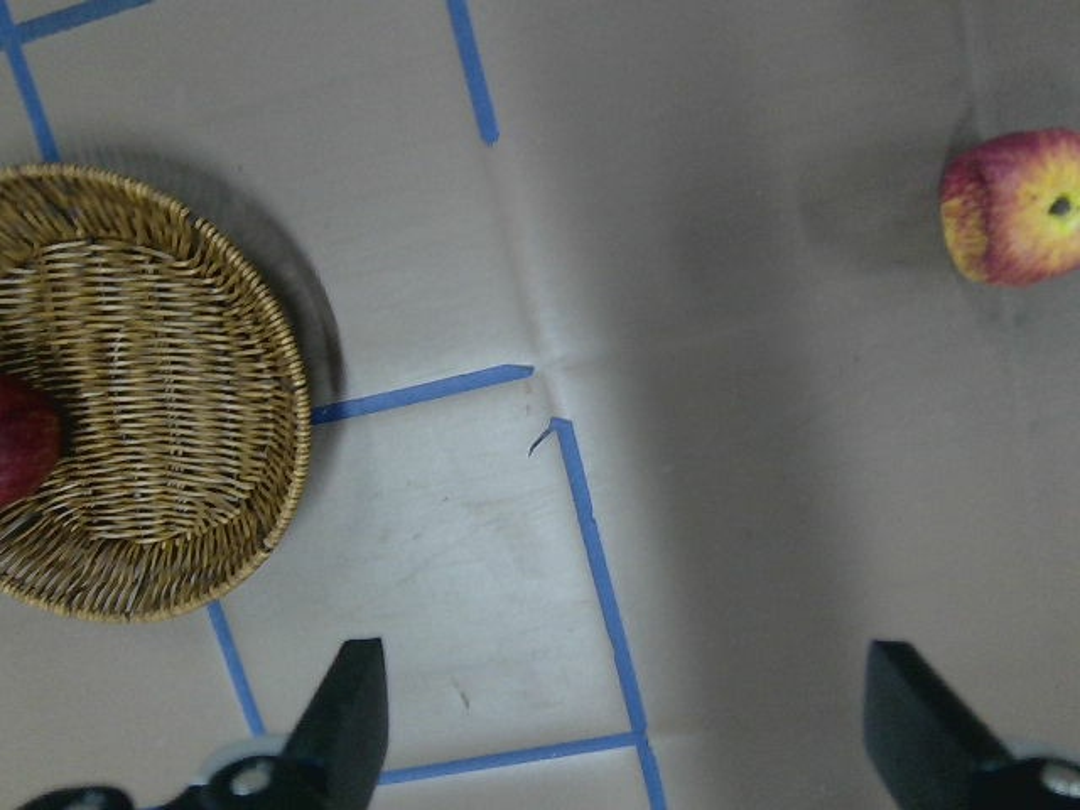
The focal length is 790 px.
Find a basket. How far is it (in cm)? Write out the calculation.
Location: (137, 316)
Edges: (155, 191), (155, 618)
Size in the image = 618 − 191 = 427 px
Actual size ≈ 22.9 cm
Distance from the camera = focal length × actual size / size in the image = 790 × 22.9 / 427 = 42.4 cm
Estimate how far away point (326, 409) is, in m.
0.443
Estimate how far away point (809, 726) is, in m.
0.466
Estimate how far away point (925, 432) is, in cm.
42.1
